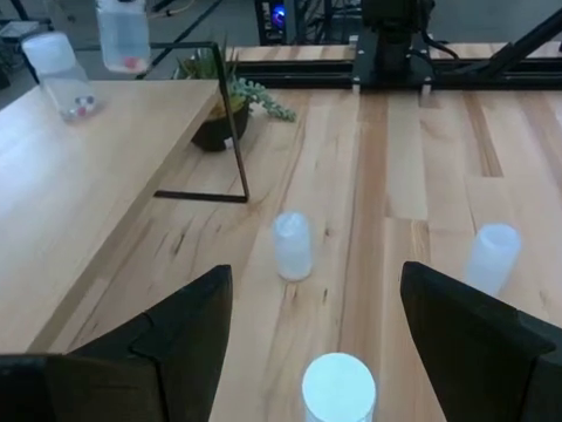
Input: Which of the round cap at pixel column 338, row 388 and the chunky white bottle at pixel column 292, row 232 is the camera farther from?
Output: chunky white bottle
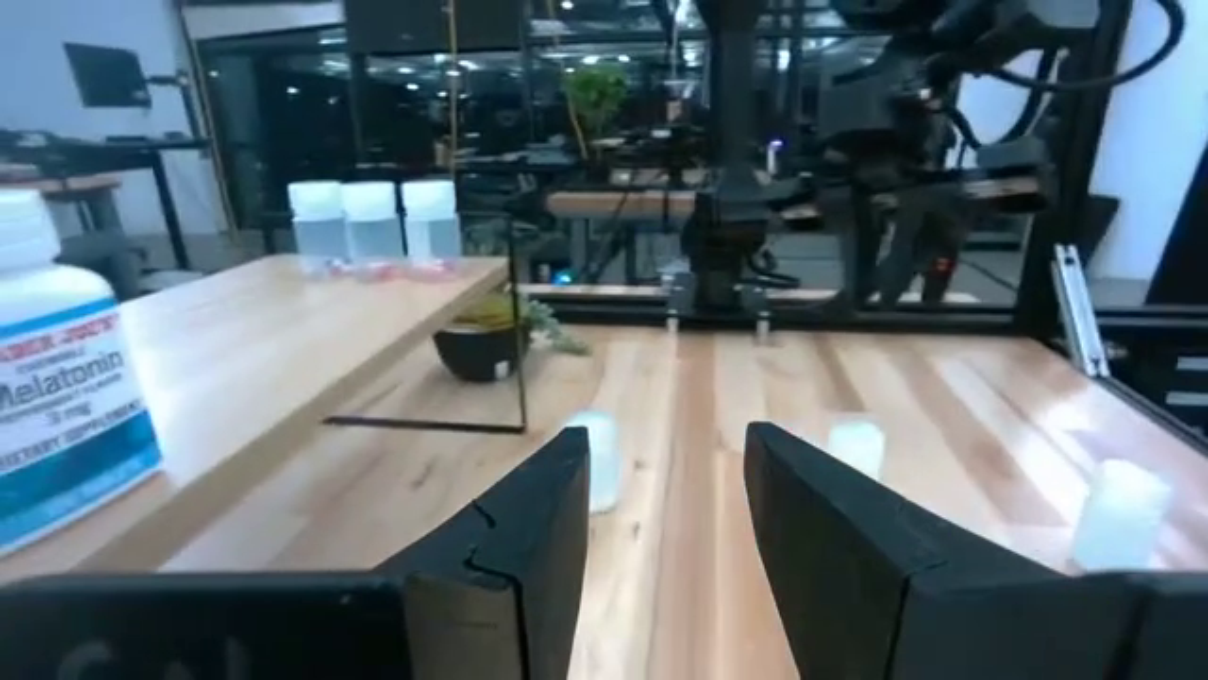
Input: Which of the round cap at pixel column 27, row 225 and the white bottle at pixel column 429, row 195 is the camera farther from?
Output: white bottle
